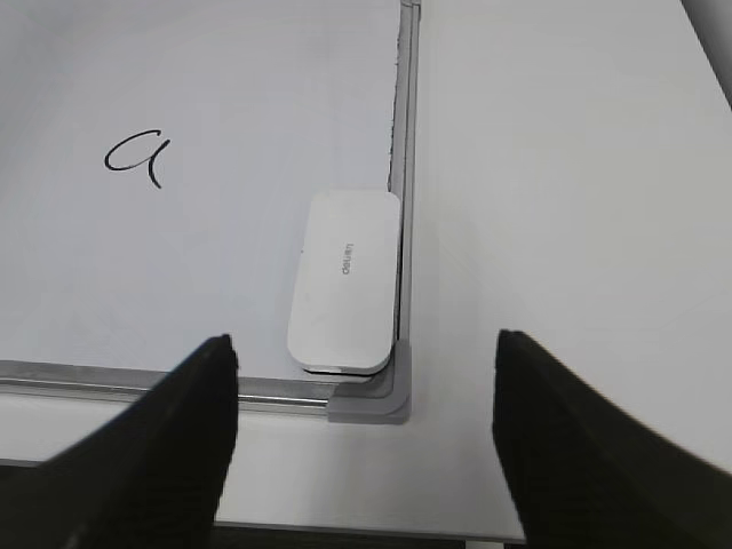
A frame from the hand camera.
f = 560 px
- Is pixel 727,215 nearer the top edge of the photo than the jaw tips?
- Yes.
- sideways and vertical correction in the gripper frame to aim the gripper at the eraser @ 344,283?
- Left: 0.008 metres; down: 0.088 metres.
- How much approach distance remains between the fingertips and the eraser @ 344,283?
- 0.212 metres.
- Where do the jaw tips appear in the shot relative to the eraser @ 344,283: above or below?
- Below.
